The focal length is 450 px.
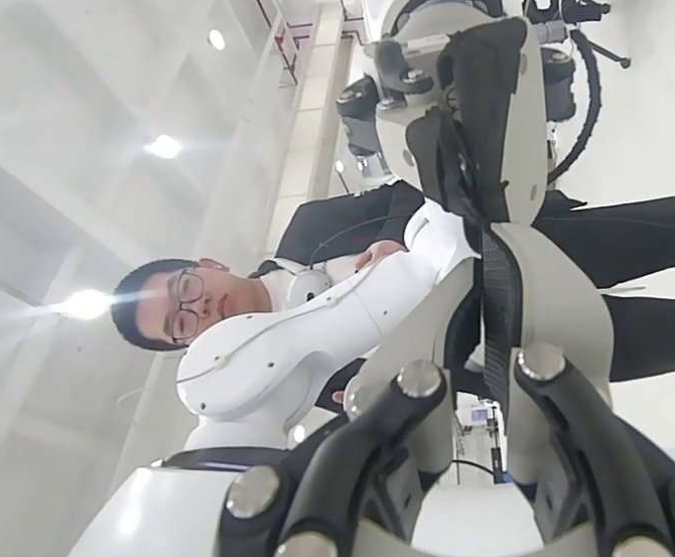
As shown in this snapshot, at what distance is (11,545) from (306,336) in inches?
179.22

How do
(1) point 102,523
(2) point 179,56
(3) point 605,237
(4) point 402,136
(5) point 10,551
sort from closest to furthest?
1. (4) point 402,136
2. (1) point 102,523
3. (3) point 605,237
4. (5) point 10,551
5. (2) point 179,56

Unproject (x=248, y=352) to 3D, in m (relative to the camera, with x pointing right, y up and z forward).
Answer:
(-0.086, -0.079, 0.552)

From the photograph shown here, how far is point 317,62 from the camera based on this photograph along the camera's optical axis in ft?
21.53

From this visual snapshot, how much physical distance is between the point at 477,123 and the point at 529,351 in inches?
3.43

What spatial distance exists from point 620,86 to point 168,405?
4606 millimetres

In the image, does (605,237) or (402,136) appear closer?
(402,136)

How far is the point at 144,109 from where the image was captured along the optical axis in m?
4.89

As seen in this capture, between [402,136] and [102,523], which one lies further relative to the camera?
[102,523]

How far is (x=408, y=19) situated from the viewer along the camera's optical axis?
7.73 inches

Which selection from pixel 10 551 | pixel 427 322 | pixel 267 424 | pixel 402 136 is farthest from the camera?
pixel 10 551

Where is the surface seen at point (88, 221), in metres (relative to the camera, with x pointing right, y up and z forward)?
(-1.936, 0.508, 4.582)

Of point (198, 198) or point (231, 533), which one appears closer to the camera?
point (231, 533)

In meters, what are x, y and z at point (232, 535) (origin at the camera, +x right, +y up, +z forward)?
(-0.013, -0.036, 0.073)

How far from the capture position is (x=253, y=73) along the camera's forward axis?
605.5 centimetres

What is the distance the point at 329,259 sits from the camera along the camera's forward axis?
893 mm

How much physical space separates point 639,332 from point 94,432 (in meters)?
4.74

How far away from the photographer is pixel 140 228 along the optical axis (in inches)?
194.73

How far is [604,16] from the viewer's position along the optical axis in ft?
7.67

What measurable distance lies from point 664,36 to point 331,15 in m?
5.87

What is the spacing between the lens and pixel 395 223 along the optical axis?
0.82 metres

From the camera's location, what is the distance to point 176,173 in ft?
17.22

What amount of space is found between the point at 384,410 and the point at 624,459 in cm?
4.2
